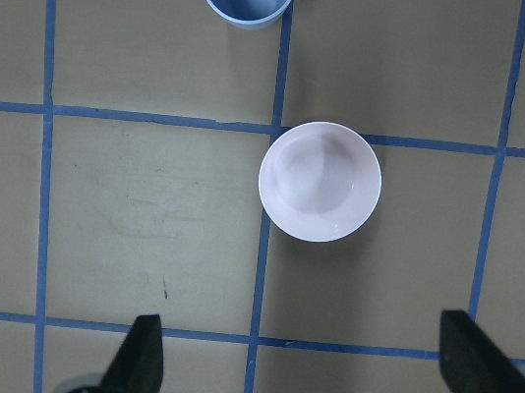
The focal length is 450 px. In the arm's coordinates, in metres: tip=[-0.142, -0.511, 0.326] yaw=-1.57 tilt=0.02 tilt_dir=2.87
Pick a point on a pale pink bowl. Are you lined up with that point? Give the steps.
Pale pink bowl: at (319, 182)
Going straight down, the gripper lands at: (276, 173)
Gap right in the image ≈ 0.047 m
Gap up in the image ≈ -0.010 m
Image right, in the arm's axes = (cos(yaw), sin(yaw)) = (cos(-1.57), sin(-1.57)) = (0.001, -1.000)
Image up, in the arm's axes = (-sin(yaw), cos(yaw)) = (1.000, 0.001)
Move = gap right · image right + gap up · image up = 0.047 · (0.001, -1.000) + (-0.010) · (1.000, 0.001) = (-0.010, -0.047) m
Goal = tip + move = (-0.142, -0.511) + (-0.010, -0.047) = (-0.152, -0.558) m
Distance to move = √((-0.010)² + (-0.047)²) = 0.048 m
Lined up (within 0.02 m)? 0.048 ≥ 0.02, so no
